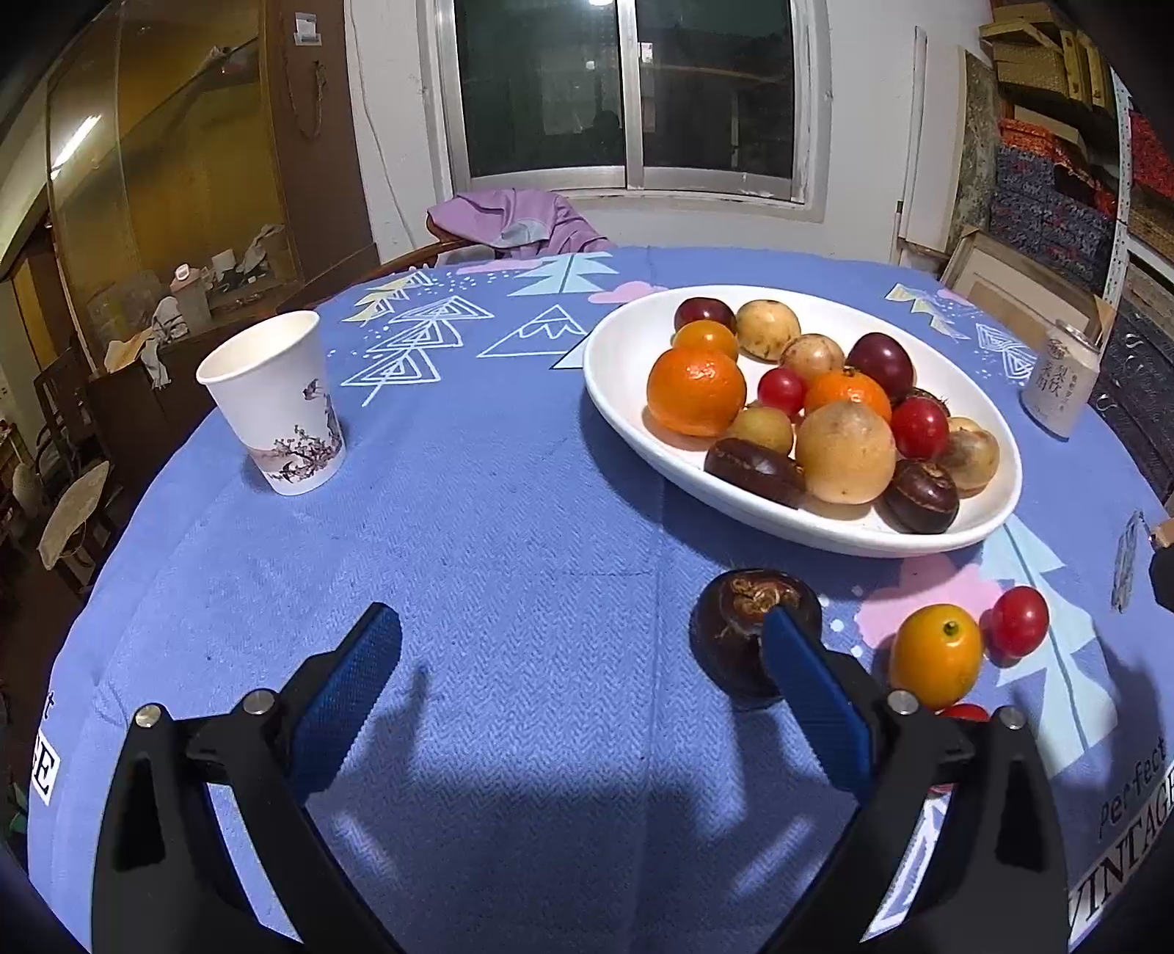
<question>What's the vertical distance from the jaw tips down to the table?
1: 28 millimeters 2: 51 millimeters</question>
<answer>1</answer>
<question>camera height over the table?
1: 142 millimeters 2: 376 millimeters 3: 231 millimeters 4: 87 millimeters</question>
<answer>1</answer>
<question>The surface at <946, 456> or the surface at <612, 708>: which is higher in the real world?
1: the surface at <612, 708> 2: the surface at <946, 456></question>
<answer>2</answer>
